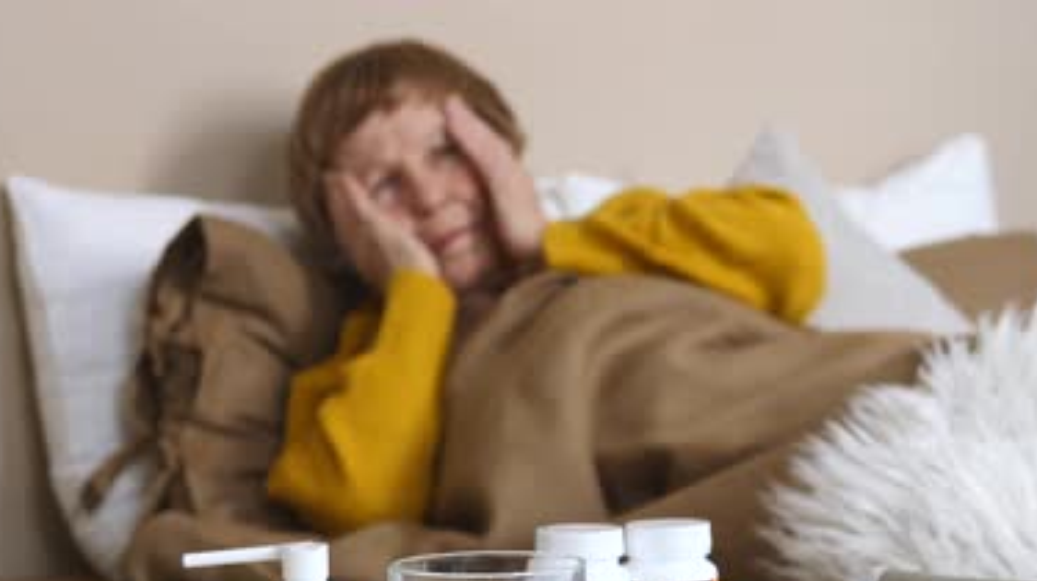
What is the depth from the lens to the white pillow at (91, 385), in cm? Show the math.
Edge pixels: (111, 191), (111, 577)
True size parallel to the image plane ≈ 34.2 cm
Size in the image = 577 − 191 = 386 px
Focal length ≈ 1630 px
Depth = focal length × true size / size in the image = 1630 × 34.2 / 386 = 144.4 cm
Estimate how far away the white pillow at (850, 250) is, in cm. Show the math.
Edge pixels: (764, 130), (960, 334)
True size parallel to the image plane ≈ 29.2 cm
Size in the image = √((960 − 764)² + (334 − 130)²) = 283 px
Depth = focal length × true size / size in the image = 1630 × 29.2 / 283 = 168.2 cm
